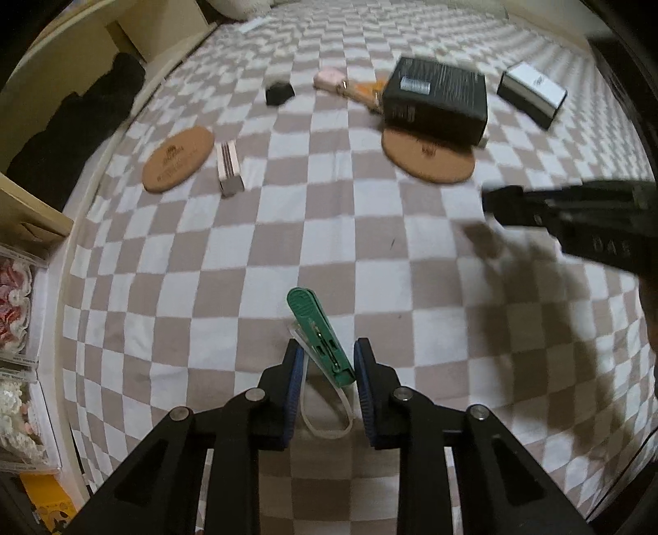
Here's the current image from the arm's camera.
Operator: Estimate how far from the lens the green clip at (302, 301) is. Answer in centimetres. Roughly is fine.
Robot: 13 cm
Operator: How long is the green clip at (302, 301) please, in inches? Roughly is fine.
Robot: 2 in
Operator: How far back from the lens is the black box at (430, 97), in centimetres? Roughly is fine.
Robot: 17 cm
